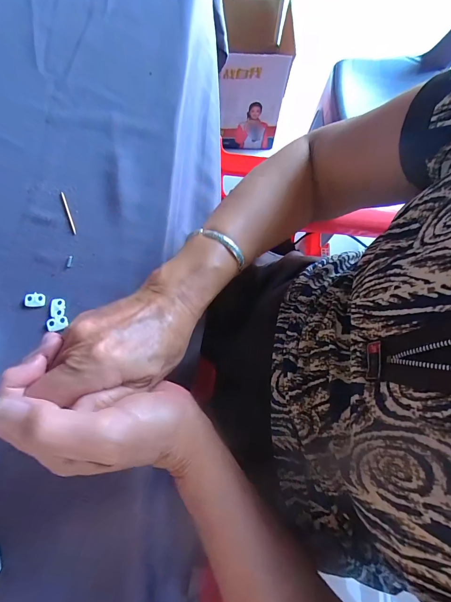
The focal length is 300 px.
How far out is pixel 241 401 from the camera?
0.437 metres

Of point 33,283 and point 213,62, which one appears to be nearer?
point 33,283

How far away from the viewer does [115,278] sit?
0.316 metres

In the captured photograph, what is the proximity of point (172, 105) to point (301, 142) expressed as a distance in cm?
20.1

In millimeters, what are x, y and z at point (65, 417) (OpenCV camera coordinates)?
(-83, 60, 158)

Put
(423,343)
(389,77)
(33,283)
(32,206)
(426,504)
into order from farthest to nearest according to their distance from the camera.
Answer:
(389,77) > (32,206) > (33,283) > (423,343) > (426,504)

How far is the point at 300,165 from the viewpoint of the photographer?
296 millimetres

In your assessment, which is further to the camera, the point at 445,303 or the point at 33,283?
the point at 33,283

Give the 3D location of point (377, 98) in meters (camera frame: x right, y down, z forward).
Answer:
(0.384, -0.512, 0.769)

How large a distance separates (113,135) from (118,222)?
0.122 metres

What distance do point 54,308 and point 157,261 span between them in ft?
0.365

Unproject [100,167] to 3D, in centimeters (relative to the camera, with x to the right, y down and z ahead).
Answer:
(-14.5, -15.5, 35.3)

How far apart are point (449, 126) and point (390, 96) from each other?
75.6cm

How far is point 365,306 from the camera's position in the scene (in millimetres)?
225

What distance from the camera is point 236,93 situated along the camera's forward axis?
84.1 cm

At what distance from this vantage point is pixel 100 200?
0.342m

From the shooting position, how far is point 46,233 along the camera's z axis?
0.323m

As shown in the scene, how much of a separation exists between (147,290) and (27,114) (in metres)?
0.312

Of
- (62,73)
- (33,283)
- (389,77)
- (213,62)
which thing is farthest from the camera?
(389,77)

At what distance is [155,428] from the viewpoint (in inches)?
6.99

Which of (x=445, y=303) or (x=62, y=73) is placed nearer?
(x=445, y=303)

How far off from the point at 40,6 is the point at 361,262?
0.574 m

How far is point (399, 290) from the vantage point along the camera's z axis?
0.200m
